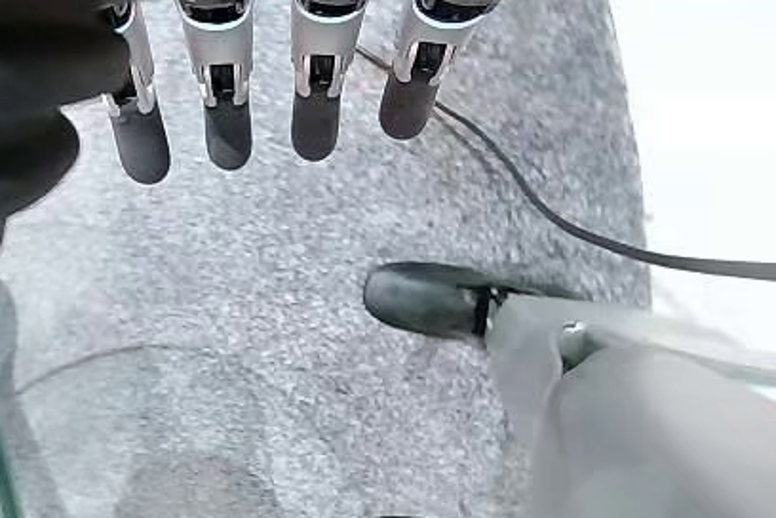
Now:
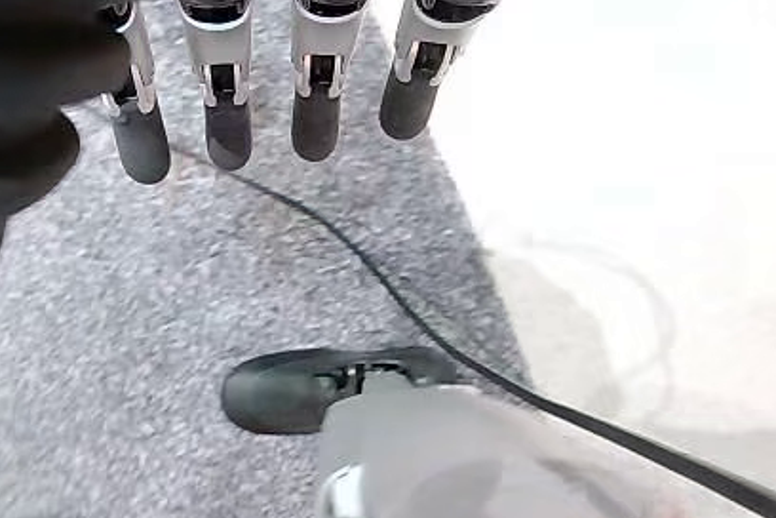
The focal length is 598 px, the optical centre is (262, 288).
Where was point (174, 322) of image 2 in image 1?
[334, 215]
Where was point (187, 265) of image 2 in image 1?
[359, 167]
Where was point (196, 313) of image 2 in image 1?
[357, 211]
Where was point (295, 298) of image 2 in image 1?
[452, 218]
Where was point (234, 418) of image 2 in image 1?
[371, 307]
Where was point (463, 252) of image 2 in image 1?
[622, 211]
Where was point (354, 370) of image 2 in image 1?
[496, 291]
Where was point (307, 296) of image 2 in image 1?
[463, 219]
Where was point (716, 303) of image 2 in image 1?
out of view
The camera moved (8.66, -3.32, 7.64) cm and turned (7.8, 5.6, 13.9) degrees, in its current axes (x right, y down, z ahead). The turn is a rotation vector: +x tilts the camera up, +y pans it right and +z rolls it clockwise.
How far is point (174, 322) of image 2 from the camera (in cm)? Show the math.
Match in image 1: (334, 215)
Lens distortion: small
With the camera's turn undone = (334, 215) rotated by (-7.8, -5.6, -13.9) degrees = (266, 288)
Parallax in x = 266 - 174 = 92 px
Pixels from centre = 266 - 262 = 4 px
Depth = (focal length · move right - pixels from centre · move ahead) / parallax = (598 · 8.66 - 4 · 7.64) / 92 = (5178.68 - 30.56) / 92 = 5148.12 / 92 = 56.0 cm
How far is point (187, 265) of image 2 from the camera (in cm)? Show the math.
Match in image 1: (359, 167)
Lens distortion: small
With the camera's turn undone = (359, 167) rotated by (-7.8, -5.6, -13.9) degrees = (278, 238)
Parallax in x = 278 - 187 = 91 px
Pixels from centre = 278 - 262 = 16 px
Depth = (focal length · move right - pixels from centre · move ahead) / parallax = (598 · 8.66 - 16 · 7.64) / 91 = (5178.68 - 122.24) / 91 = 5056.44 / 91 = 55.6 cm
